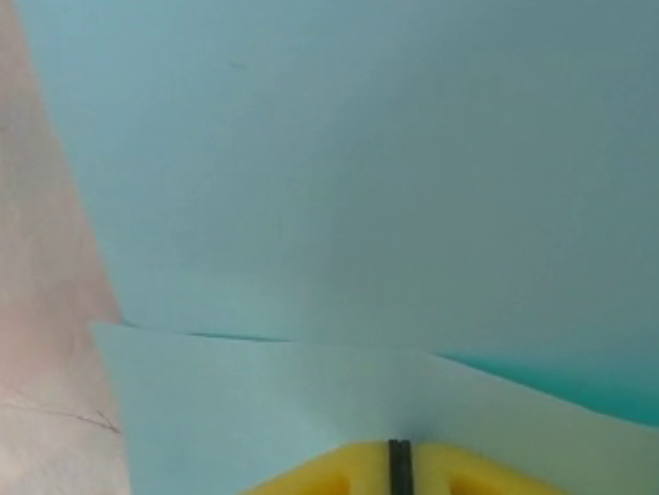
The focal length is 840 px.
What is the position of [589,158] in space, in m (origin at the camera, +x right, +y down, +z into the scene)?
(0.021, -0.007, 0.064)

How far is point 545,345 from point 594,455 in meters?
0.01

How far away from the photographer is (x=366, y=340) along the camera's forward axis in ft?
0.30

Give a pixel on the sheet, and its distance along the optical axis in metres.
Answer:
(402,26), 0.072 metres

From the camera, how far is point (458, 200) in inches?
2.97

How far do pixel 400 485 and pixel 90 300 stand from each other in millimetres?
74

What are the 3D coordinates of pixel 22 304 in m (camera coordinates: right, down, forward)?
(-0.056, 0.010, 0.159)

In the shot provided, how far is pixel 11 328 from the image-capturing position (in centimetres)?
16.7

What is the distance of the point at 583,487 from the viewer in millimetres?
79

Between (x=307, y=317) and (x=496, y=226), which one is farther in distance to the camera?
(x=307, y=317)

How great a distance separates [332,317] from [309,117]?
0.02 meters

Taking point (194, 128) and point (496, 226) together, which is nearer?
point (496, 226)

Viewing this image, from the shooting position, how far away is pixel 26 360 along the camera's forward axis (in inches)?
6.61

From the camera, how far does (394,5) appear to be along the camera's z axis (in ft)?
0.23

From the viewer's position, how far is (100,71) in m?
0.11

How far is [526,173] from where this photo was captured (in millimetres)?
69

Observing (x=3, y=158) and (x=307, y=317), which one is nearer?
(x=307, y=317)

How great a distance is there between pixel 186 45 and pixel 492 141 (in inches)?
1.60
